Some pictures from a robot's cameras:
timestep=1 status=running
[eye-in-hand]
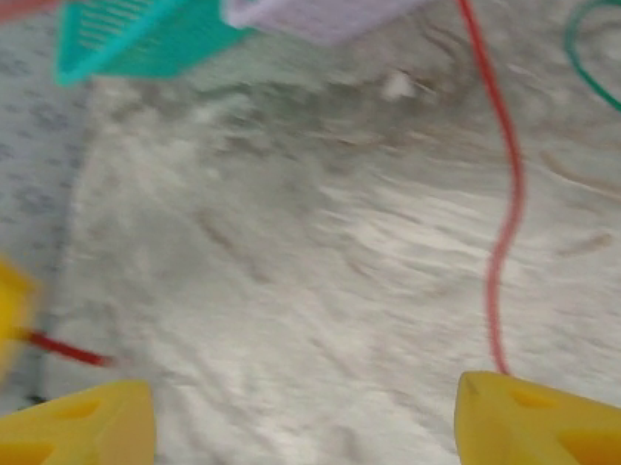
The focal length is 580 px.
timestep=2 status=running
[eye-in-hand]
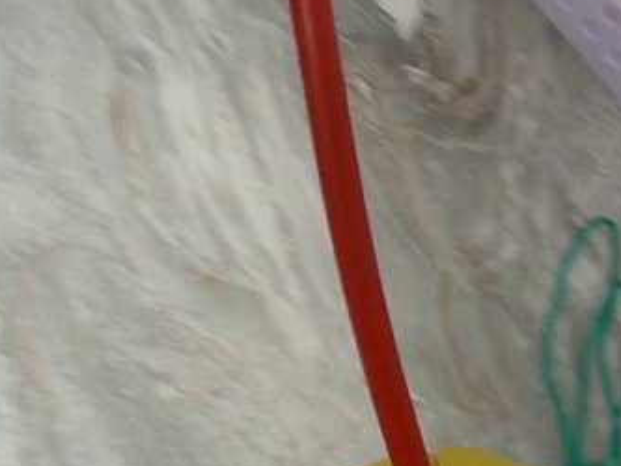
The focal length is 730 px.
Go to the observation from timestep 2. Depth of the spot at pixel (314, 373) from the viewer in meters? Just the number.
0.261
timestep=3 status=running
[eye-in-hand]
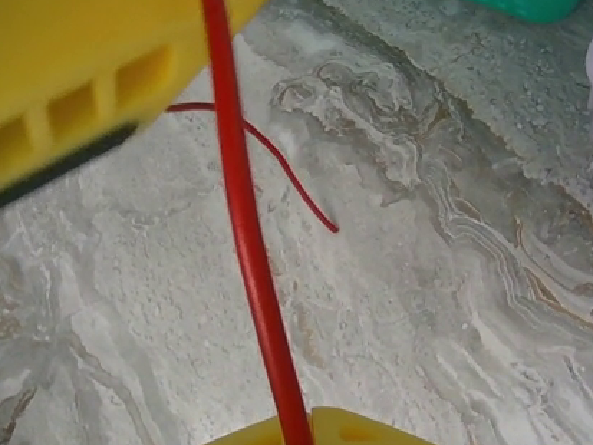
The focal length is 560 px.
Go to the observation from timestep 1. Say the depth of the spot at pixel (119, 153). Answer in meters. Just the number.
0.648
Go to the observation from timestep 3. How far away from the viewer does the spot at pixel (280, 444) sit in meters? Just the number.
0.080
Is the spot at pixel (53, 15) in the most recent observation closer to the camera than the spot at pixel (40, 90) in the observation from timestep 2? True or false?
True
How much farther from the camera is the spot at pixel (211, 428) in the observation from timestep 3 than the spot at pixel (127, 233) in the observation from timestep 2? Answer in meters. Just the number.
0.041
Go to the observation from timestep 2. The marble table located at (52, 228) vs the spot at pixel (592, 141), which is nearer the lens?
marble table located at (52, 228)
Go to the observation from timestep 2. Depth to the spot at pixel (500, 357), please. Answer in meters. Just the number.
0.273
